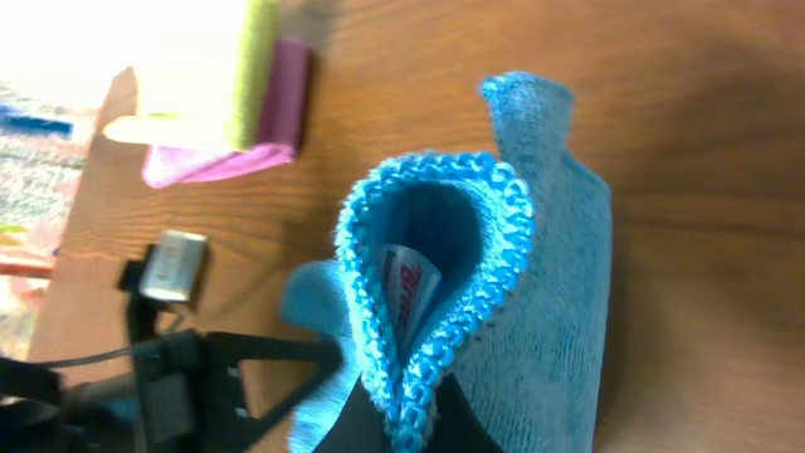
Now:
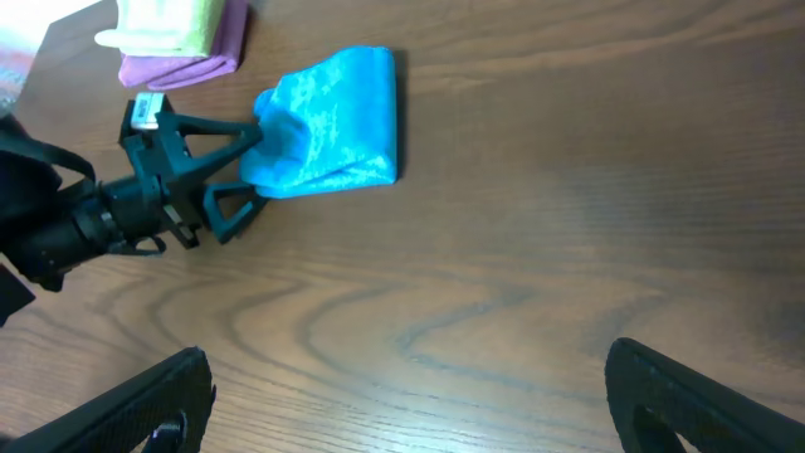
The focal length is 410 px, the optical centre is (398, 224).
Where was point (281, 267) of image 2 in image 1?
out of view
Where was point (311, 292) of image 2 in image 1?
out of view
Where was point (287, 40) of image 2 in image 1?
[367, 114]
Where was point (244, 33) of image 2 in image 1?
[304, 98]
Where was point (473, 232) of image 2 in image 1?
out of view
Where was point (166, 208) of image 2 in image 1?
out of view
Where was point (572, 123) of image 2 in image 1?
out of view
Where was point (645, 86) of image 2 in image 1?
out of view
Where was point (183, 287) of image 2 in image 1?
out of view
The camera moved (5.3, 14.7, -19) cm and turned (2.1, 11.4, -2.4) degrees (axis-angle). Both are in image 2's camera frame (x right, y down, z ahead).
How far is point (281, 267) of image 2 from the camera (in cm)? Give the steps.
Match in image 1: out of view, so can't triangulate
Depth ~ 38.7 cm
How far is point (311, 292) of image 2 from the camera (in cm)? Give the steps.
Match in image 1: out of view, so can't triangulate
Depth ~ 36.4 cm
